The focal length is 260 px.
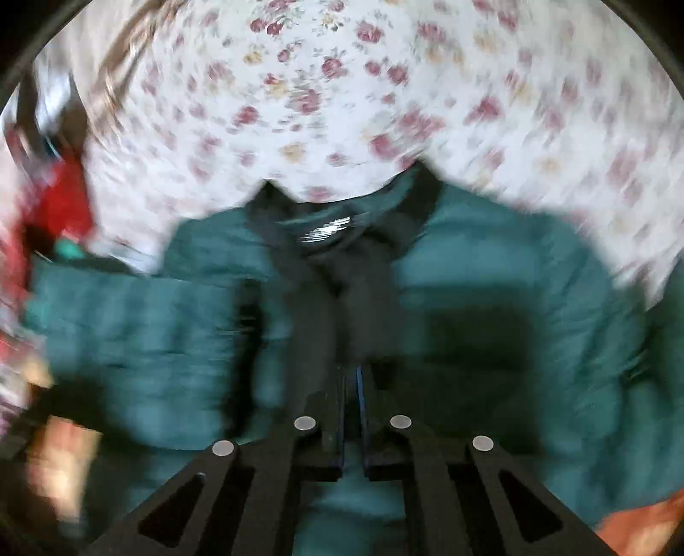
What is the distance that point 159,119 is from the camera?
27.8 centimetres

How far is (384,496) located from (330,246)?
17.4 cm

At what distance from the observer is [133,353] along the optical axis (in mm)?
159

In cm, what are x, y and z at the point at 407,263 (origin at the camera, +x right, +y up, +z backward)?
(4.5, 2.8, -18.4)

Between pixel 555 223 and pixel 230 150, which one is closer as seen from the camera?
pixel 555 223

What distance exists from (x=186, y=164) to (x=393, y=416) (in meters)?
0.400

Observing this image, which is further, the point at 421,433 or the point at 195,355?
the point at 195,355

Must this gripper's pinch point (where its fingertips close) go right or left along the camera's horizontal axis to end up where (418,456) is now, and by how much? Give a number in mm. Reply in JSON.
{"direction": "right", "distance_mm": 19}

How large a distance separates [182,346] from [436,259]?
188mm

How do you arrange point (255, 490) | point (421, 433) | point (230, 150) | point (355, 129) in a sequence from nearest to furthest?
point (255, 490) < point (421, 433) < point (355, 129) < point (230, 150)

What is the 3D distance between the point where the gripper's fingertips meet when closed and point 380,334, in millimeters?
46

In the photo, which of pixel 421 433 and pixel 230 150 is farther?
pixel 230 150

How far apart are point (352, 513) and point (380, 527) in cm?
1.9

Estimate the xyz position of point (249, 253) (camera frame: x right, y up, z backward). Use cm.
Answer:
(-8.4, 4.4, -22.2)

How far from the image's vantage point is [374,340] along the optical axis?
0.165 meters

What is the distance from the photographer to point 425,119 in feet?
0.631

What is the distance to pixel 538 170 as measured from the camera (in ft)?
0.572

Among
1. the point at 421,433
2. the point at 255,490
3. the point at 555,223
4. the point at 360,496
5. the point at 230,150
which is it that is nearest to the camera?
the point at 255,490

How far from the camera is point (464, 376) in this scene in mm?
142

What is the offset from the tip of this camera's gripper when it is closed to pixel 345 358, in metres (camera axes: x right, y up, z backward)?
(-0.001, 0.002, -0.032)

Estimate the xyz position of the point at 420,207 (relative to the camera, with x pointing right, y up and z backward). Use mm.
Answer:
(56, 71, -181)

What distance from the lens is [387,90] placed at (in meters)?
0.188

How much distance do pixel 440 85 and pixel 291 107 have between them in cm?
15.4

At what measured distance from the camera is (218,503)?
1.74 inches

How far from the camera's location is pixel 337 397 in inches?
3.72

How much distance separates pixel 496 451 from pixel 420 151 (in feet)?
0.768

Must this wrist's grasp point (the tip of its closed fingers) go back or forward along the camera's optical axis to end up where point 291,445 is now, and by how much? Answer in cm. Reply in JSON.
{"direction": "back", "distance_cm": 6.3}
